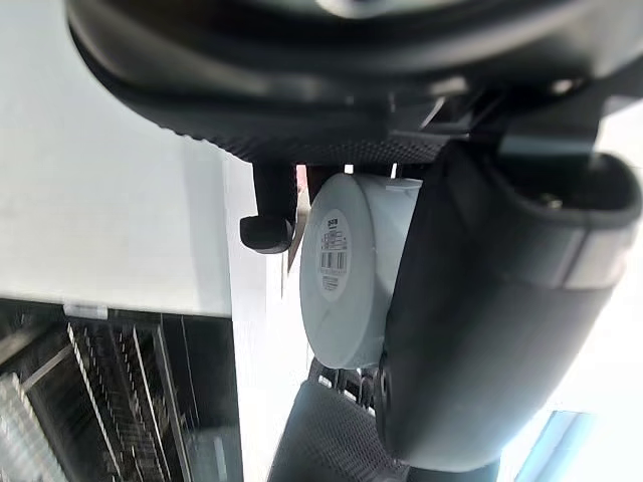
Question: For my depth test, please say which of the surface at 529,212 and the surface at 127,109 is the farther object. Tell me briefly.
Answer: That would be the surface at 127,109.

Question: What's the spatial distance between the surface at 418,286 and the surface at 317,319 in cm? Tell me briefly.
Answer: Straight line: 4.9 centimeters.

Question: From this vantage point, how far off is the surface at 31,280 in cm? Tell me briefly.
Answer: Somewhere near 39.5 centimeters.

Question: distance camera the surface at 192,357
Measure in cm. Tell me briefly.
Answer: Roughly 43.6 centimeters.

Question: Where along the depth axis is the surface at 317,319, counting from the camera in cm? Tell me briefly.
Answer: Estimated at 10.3 centimeters.

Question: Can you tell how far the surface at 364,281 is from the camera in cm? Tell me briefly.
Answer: It's roughly 8.1 centimeters from the lens.

